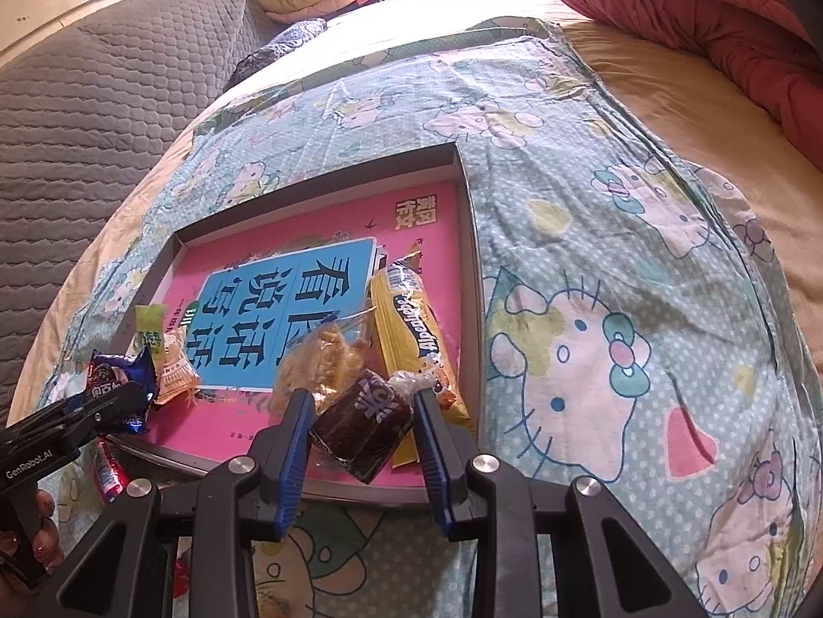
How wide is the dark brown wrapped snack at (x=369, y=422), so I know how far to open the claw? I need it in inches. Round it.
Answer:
Around 1 in across.
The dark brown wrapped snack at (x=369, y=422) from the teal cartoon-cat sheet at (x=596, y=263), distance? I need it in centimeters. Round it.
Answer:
Somewhere around 16 cm.
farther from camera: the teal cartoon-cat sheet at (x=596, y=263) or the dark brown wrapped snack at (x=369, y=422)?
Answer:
That would be the teal cartoon-cat sheet.
